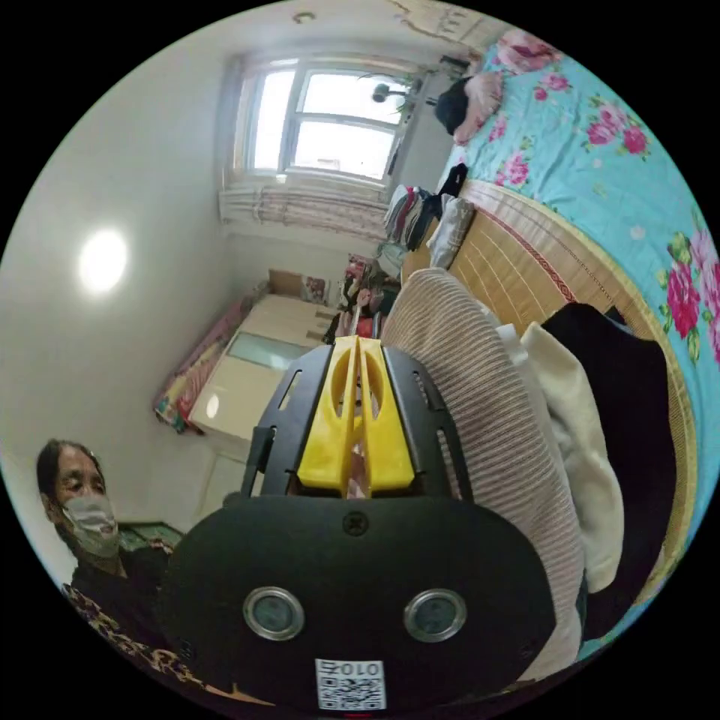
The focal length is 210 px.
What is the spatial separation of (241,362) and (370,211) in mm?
2577

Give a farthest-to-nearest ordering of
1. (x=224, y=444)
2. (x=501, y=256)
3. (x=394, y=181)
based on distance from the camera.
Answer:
1. (x=224, y=444)
2. (x=394, y=181)
3. (x=501, y=256)

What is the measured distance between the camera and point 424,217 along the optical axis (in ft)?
4.01

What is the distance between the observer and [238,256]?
2976 mm

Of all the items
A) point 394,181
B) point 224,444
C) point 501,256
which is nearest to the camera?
point 501,256

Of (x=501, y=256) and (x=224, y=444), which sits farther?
(x=224, y=444)

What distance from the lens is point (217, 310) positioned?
10.028 ft

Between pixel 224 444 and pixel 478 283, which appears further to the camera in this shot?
pixel 224 444

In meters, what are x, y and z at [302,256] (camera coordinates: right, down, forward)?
(-0.935, -1.781, 2.995)

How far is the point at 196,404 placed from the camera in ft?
6.93

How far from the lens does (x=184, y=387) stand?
7.136ft

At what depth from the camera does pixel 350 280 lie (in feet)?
9.68

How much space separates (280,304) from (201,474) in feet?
9.64

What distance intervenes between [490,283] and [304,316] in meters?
3.16

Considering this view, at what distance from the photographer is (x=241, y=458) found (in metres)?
2.55

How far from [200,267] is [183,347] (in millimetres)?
1190

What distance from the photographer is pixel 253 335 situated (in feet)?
9.54

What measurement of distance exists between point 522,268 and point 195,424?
123.25 inches

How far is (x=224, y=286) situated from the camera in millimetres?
3035

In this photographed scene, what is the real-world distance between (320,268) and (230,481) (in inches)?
137.29

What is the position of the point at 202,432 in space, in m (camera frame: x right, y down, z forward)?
(-2.323, 0.926, 2.470)

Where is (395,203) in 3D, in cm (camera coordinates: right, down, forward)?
(24.3, -117.3, 122.0)

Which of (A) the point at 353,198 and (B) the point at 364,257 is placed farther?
(B) the point at 364,257
